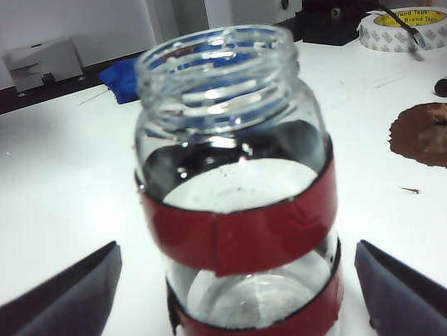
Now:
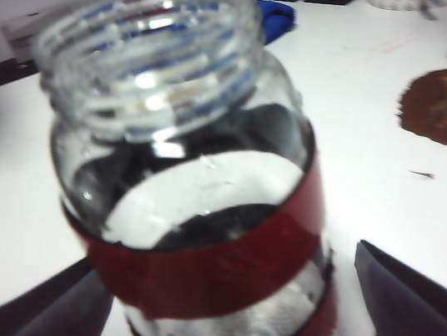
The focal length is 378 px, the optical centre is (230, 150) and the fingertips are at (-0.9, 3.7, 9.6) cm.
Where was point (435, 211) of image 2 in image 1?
[422, 220]
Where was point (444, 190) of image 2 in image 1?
[429, 203]
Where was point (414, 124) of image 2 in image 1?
[403, 149]
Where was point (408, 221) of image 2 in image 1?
[399, 228]
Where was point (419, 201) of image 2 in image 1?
[408, 212]
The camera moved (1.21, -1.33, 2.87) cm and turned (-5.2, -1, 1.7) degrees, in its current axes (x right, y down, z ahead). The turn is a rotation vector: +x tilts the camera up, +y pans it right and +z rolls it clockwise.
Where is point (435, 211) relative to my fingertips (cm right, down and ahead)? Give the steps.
Match in image 1: (422, 220)
Lens distortion: small
Without the rotation = (422, 220) rotated by (5.2, 1, -1.7) degrees = (430, 180)
Parallax in y = 180 - 211 = -31 px
Pixels from centre = 180 - 150 = 30 px
Depth = (focal length * move down - pixels from centre * move ahead) / parallax = (378 * (-1.33) - 30 * 2.87) / (-31) = (-502.74 - 86.1) / (-31) = -588.84 / (-31) = 19.0 cm
Right of the camera = (x - centre x) * depth / focal length = (435 - 230) * 19.0 / 378 = 10.3 cm
Down from the camera = (y - centre y) * depth / focal length = (211 - 150) * 19.0 / 378 = 3.1 cm
Offset = (right, down, depth) - fingertips = (10.3, 3.1, 19.0) - (-0.9, 3.7, 9.6) = (11.2, -0.6, 9.4) cm
If I closed now, would that point be between the fingertips? no
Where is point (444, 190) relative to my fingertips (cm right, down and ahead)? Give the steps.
Match in image 1: (429, 203)
Lens distortion: small
Without the rotation = (429, 203) rotated by (5.2, 1, -1.7) degrees = (437, 163)
Parallax in y = 163 - 190 = -27 px
Pixels from centre = 163 - 150 = 13 px
Depth = (focal length * move down - pixels from centre * move ahead) / parallax = (378 * (-1.33) - 13 * 2.87) / (-27) = (-502.74 - 37.31) / (-27) = -540.05 / (-27) = 20.0 cm
Right of the camera = (x - centre x) * depth / focal length = (444 - 230) * 20.0 / 378 = 11.3 cm
Down from the camera = (y - centre y) * depth / focal length = (190 - 150) * 20.0 / 378 = 2.1 cm
Offset = (right, down, depth) - fingertips = (11.3, 2.1, 20.0) - (-0.9, 3.7, 9.6) = (12.2, -1.6, 10.4) cm
If I closed now, would that point be between the fingertips? no
